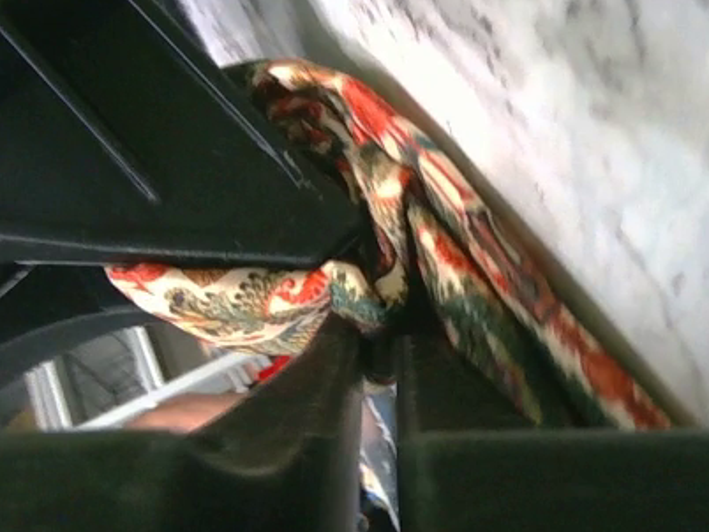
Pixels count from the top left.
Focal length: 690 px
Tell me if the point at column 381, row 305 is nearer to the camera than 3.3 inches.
no

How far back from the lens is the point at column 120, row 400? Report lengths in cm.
around 226.2 centimeters

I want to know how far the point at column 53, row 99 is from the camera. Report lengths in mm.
around 132 millimeters

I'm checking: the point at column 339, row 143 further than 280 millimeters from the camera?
no

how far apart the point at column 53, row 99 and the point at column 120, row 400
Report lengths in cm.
around 227.7 centimeters

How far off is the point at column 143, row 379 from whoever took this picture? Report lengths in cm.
around 226.7 centimeters

